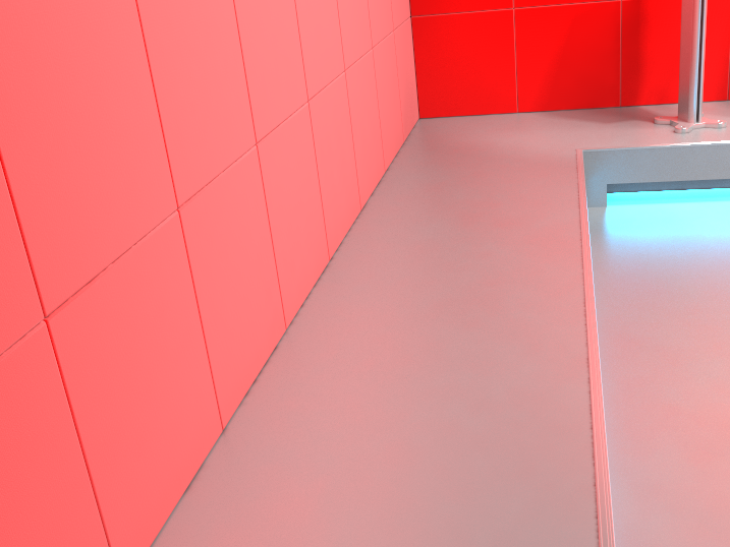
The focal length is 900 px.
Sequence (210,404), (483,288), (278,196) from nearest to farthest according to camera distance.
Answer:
(210,404), (278,196), (483,288)

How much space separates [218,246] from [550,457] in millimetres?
819

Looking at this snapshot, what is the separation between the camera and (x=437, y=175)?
11.9ft

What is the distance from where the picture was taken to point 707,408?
2.27 m

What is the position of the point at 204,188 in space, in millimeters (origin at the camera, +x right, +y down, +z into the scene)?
(-331, -174, 1886)

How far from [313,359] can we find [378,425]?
38 cm

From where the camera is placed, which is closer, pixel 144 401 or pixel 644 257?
pixel 144 401

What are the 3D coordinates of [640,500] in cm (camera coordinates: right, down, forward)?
(61, 50, 195)

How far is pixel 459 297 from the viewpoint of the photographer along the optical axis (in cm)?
247

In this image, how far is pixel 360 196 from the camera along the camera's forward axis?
3295 millimetres

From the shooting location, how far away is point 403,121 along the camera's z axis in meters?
4.20

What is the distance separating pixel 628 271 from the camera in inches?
124

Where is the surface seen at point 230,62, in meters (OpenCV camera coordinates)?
(-0.30, -0.47, 2.05)

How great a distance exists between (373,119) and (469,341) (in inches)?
60.9

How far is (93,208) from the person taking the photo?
144 centimetres

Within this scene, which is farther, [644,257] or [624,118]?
[624,118]

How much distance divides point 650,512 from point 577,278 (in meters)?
0.79

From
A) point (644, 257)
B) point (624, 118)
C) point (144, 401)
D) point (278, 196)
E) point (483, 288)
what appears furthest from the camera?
point (624, 118)

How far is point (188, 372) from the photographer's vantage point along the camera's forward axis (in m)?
1.77

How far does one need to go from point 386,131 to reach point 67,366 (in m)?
2.60

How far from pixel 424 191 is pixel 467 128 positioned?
101 cm

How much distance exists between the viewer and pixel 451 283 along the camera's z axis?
2.57 m

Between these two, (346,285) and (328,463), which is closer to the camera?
(328,463)
